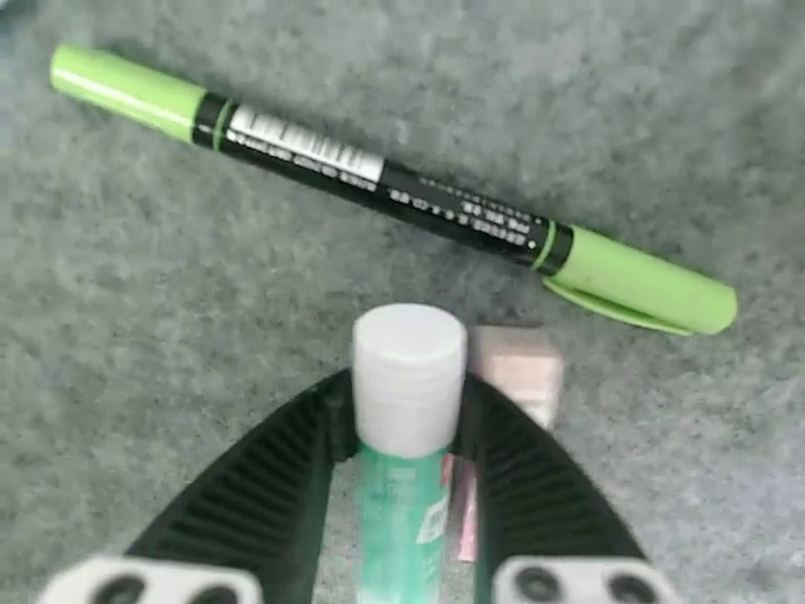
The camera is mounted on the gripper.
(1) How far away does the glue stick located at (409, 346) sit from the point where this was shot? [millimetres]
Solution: around 106 millimetres
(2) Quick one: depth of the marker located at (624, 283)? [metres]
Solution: around 0.117 metres
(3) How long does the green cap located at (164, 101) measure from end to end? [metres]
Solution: around 0.026 metres
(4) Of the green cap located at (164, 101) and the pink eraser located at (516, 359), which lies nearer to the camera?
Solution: the green cap
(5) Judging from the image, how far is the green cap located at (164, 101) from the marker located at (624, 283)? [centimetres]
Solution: around 9.5 centimetres
